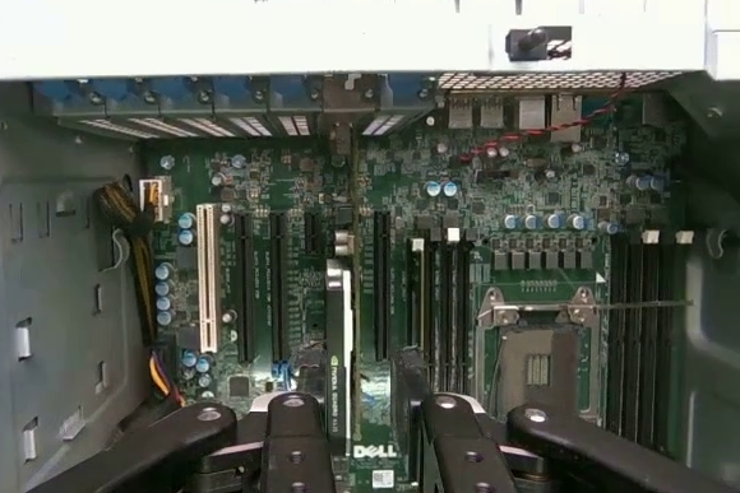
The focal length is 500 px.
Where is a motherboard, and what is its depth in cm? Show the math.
Position in the image: (454, 238)
Endpoints: (160, 337), (664, 258)
Apparent size = √((664 − 160)² + (337 − 258)²) = 510 px
Physical size ≈ 30.7 cm
Depth = focal length × physical size ÷ apparent size = 500 × 30.7 ÷ 510 = 30.1 cm
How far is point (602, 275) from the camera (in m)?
0.305
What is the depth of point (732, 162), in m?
0.272
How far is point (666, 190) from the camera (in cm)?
30.3
